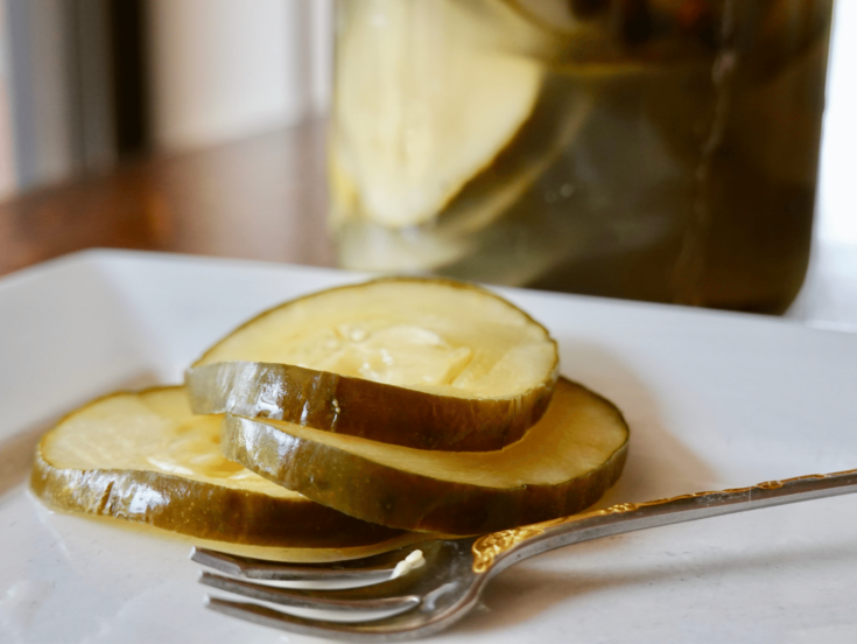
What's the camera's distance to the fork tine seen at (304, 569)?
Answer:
approximately 5.9 in
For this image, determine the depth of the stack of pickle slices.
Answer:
approximately 6.3 in
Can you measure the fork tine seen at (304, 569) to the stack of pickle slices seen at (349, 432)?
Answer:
approximately 0.7 in
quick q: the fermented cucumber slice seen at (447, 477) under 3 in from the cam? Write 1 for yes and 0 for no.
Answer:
0
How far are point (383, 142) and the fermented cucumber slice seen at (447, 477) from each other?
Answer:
approximately 3.3 in
